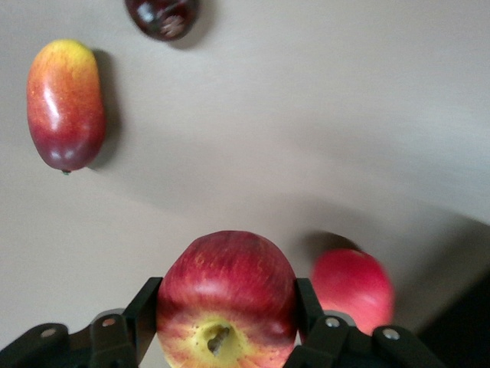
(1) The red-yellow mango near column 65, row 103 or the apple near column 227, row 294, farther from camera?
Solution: The red-yellow mango, by depth.
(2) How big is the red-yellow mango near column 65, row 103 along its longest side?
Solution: That's around 4.5 inches.
